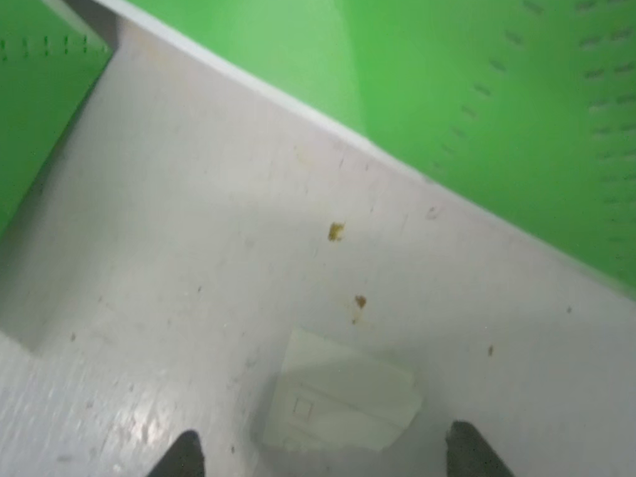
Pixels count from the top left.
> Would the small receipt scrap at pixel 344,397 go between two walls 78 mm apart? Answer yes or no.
Yes.
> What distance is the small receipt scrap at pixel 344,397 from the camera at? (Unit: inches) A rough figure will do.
I'd say 4 in.
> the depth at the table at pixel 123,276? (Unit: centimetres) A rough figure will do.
I'd say 12 cm.
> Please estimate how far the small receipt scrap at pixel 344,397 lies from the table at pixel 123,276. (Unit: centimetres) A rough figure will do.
My estimate is 7 cm.
